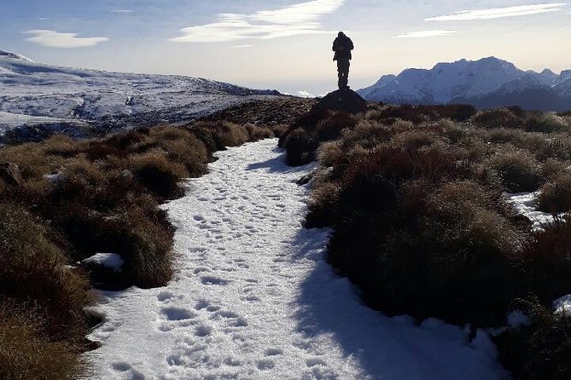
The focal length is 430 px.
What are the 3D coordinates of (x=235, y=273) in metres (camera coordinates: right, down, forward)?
(-0.81, 1.35, 6.91)

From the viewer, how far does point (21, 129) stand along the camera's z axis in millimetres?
62438

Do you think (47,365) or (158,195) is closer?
(47,365)

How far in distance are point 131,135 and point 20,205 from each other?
36.5ft

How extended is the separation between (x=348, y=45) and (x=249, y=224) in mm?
20350

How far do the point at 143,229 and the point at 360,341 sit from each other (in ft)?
12.9

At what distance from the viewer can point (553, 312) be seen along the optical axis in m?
4.09

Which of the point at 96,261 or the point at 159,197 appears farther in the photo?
the point at 159,197

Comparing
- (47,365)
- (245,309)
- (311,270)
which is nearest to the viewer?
(47,365)

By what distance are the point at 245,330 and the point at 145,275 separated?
6.40ft

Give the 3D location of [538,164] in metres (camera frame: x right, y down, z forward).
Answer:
(5.64, -0.56, 9.54)

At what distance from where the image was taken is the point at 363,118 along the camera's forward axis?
19531mm

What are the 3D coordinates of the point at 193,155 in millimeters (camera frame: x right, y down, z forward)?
(-3399, -1275, 15820)

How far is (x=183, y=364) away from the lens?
456cm

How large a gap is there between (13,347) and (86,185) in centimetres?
640

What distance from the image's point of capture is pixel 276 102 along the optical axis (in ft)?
157

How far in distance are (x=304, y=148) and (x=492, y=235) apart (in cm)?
1275

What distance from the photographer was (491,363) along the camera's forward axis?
4.20 m

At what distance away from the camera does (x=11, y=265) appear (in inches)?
185

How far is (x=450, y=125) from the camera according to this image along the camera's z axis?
46.9 feet

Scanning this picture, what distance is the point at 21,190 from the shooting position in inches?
329

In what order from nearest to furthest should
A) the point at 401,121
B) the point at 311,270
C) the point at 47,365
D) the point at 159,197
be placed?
the point at 47,365
the point at 311,270
the point at 159,197
the point at 401,121

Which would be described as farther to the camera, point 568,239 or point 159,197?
point 159,197
